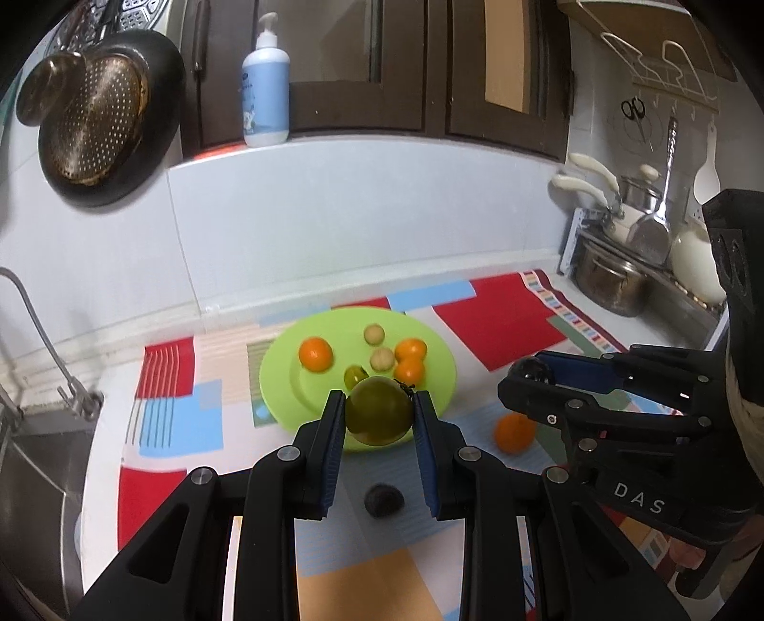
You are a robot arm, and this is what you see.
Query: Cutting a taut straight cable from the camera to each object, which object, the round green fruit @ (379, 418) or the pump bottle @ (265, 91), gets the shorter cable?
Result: The round green fruit.
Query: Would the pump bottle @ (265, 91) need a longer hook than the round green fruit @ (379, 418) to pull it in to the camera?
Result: Yes.
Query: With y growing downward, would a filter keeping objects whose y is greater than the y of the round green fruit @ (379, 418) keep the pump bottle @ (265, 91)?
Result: No.
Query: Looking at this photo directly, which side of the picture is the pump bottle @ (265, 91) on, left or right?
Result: Left.
